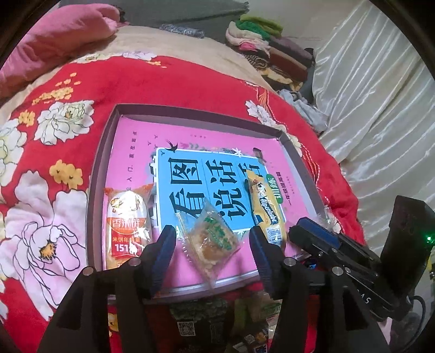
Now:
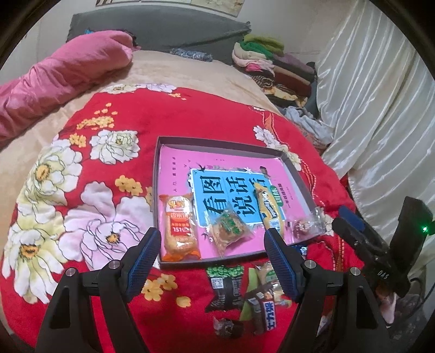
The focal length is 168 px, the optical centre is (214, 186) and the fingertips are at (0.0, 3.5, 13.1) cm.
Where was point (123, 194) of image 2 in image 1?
[59, 188]
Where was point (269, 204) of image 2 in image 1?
[266, 203]
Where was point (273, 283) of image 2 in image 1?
[269, 319]
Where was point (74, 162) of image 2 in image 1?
[17, 146]
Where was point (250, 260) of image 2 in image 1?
[237, 290]
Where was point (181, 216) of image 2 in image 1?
[128, 226]
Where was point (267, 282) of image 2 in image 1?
[261, 319]
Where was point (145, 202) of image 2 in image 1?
[85, 199]
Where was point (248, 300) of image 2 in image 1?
[232, 346]
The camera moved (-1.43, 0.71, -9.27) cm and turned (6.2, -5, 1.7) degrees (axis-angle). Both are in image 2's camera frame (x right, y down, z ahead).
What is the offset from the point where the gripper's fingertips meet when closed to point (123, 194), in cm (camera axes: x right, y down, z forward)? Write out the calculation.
Match in image 1: (59, 188)
Lens distortion: too large to triangulate
Depth ≈ 22.2 cm
Right of the camera ≈ -13.4 cm
Down from the camera ≈ 1.3 cm
Offset = (right, down, depth) - fingertips = (-13.4, 1.3, 22.2) - (0.0, 3.5, 13.1) = (-13.4, -2.2, 9.1) cm
If I closed now, would that point be between the fingertips? no
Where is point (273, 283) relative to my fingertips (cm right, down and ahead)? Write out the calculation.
Match in image 1: (269, 319)
Lens distortion: too large to triangulate
Depth ≈ 19.2 cm
Right of the camera ≈ 8.2 cm
Down from the camera ≈ 13.4 cm
Offset = (right, down, depth) - fingertips = (8.2, 13.4, 19.2) - (0.0, 3.5, 13.1) = (8.2, 9.9, 6.1) cm
If I closed now, would that point be between the fingertips? no
